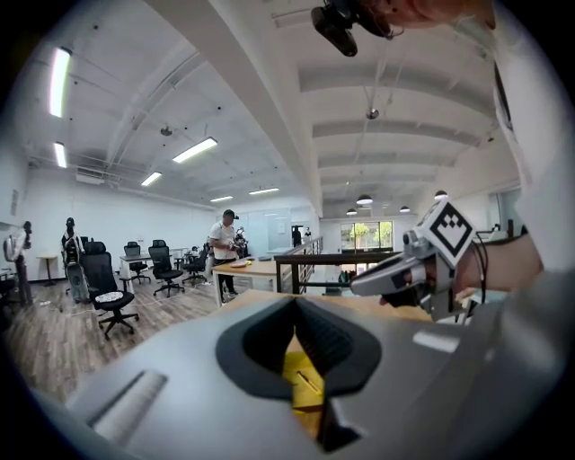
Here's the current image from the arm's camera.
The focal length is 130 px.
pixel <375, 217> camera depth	5.68 m
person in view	yes
